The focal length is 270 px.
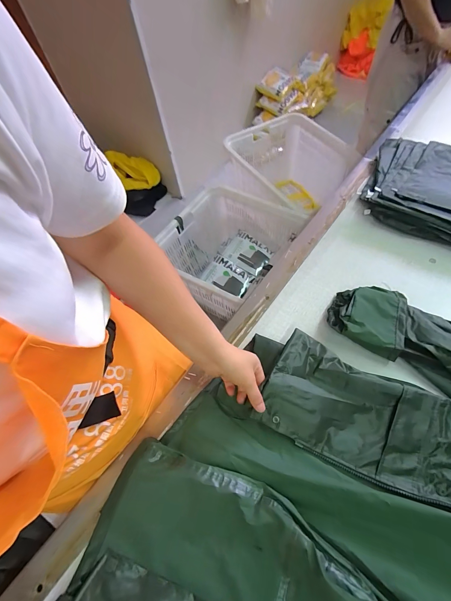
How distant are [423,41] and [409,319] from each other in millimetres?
1308

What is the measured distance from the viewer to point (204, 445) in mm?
391

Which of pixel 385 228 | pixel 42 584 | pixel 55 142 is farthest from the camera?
pixel 385 228

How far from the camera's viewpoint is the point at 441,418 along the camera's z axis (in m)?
0.358

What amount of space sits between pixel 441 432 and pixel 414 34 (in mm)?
1479

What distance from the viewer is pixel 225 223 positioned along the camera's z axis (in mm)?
1523

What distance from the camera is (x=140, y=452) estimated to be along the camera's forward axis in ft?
1.268

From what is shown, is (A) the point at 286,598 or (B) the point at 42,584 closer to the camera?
(A) the point at 286,598

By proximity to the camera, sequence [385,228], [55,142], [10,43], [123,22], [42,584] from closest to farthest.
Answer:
[10,43]
[55,142]
[42,584]
[385,228]
[123,22]

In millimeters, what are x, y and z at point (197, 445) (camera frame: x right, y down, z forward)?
(-41, 226, 393)

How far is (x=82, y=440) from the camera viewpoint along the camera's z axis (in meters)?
0.325

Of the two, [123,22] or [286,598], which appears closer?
[286,598]

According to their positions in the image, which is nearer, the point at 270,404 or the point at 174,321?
the point at 174,321

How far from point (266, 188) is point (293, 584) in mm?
1515

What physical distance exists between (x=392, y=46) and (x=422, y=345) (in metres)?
1.405

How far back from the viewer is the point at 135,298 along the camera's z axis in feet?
1.190

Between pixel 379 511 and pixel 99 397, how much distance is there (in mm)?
392

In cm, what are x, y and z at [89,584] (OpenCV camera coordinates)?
(-16.6, 35.0, 30.3)

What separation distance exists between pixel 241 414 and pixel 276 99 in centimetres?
229.4

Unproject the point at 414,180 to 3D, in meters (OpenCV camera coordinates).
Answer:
(0.493, -0.300, 0.705)

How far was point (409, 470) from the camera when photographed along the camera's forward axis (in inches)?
13.36

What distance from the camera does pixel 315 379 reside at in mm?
414

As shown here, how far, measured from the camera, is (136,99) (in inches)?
63.19
